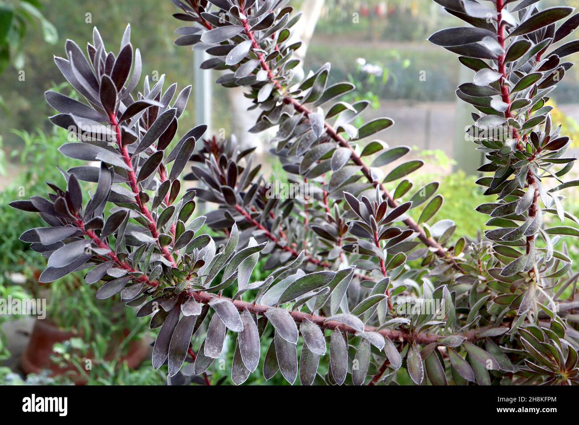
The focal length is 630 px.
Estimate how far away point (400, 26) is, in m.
1.594
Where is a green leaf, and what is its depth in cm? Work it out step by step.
Location: (541, 20)
Opposite edges: (509, 34), (572, 7)
Span in pixels = sqrt((572 - 509)**2 + (34 - 7)**2) = 69 px
Actual span ~ 6.0 cm
Distance = focal length * actual span / span in pixels = 630 * 6.0 / 69 = 54.8 cm
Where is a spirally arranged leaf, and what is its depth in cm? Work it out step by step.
Location: (249, 342)
Opposite edges: (246, 309), (251, 371)
Span in pixels = sqrt((251 - 246)**2 + (371 - 309)**2) = 62 px
Actual span ~ 5.5 cm
Distance = focal length * actual span / span in pixels = 630 * 5.5 / 62 = 55.9 cm
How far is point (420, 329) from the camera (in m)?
0.647
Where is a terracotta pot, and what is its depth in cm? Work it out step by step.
Location: (56, 335)
Opposite edges: (25, 350), (146, 355)
Span in pixels = sqrt((146 - 25)**2 + (355 - 350)**2) = 121 px
Actual span ~ 25.2 cm
Distance = focal length * actual span / span in pixels = 630 * 25.2 / 121 = 131.2 cm
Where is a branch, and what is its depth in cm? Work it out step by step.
Location: (335, 324)
Opposite edges: (189, 294), (483, 338)
Span in pixels = sqrt((483 - 189)**2 + (338 - 294)**2) = 297 px
Actual span ~ 28.3 cm
Distance = focal length * actual span / span in pixels = 630 * 28.3 / 297 = 60.0 cm
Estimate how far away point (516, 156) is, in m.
0.606
